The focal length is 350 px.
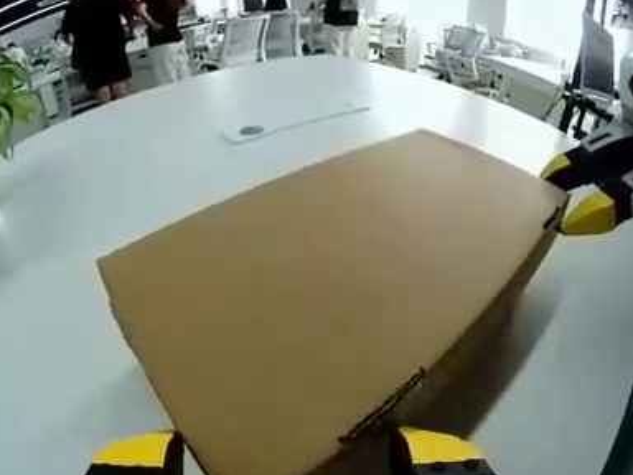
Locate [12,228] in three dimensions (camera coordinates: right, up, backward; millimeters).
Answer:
(-432, 30, -359)

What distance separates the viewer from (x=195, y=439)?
0.091m

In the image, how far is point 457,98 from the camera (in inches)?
31.04

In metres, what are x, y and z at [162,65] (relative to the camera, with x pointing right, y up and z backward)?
(-1.219, 1.463, -2.421)

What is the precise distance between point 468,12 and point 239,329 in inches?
224.52

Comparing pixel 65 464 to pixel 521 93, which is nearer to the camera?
pixel 65 464

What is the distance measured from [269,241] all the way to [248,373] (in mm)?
71

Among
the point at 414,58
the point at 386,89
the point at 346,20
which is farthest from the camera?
the point at 414,58

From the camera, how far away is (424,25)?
15.063 ft

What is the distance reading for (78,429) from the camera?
170mm

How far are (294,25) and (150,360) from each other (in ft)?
11.510

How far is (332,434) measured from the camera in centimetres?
9.3

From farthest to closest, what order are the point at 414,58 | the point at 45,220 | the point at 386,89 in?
the point at 414,58 → the point at 386,89 → the point at 45,220

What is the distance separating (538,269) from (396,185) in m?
0.211

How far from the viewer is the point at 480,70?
3.283m

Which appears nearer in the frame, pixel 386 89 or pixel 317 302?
pixel 317 302

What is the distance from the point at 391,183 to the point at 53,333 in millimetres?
297

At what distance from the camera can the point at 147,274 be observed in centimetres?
14.9

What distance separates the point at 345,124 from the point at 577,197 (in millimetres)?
404

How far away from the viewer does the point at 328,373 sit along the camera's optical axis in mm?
110

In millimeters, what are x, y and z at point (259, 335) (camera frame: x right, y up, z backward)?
(-21, -36, -123)

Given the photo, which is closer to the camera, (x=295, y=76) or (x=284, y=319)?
(x=284, y=319)

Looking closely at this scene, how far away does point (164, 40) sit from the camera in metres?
2.334
